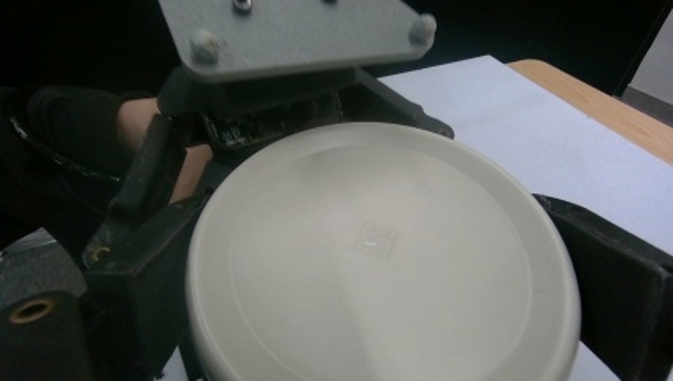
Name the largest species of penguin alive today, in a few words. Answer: The emperor penguin
From where the camera stands, is the lid at [381, 262] or the surface at [542, 50] closer? Answer: The lid at [381, 262]
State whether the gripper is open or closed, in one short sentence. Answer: The gripper is open, with its jaws spread wide apart.
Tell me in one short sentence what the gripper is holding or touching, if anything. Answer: The gripper seems to be holding a round, cream-coloured lid or dish between its jaws.
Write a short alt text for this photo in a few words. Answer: Round cream disc between black gripper jaws
